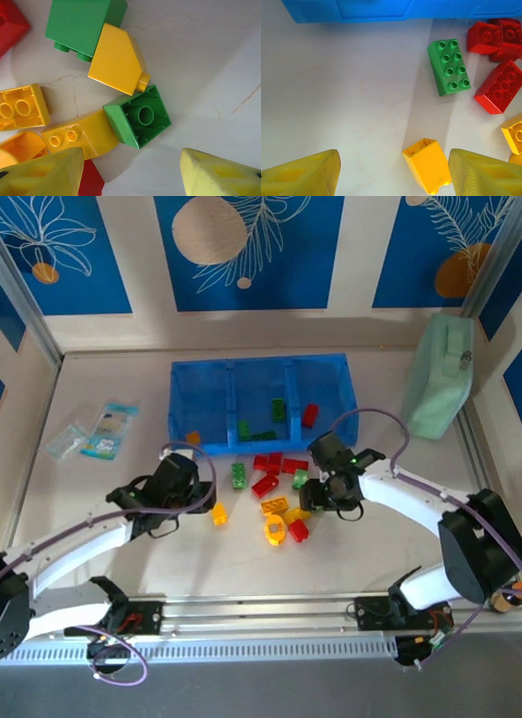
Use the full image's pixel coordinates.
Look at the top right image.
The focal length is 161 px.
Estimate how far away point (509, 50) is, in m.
0.201
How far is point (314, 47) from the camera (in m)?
0.178
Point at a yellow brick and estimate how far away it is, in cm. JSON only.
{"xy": [427, 163], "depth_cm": 14.7}
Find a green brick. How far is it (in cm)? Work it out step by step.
Pixel: (449, 67)
Opposite edges: (441, 40), (455, 92)
Apparent size = √((455 - 441)² + (92 - 40)²) = 54 px
Real size ≈ 6.2 cm
Depth = focal length × real size / apparent size = 161 × 6.2 / 54 = 18.5 cm
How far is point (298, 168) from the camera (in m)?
0.071
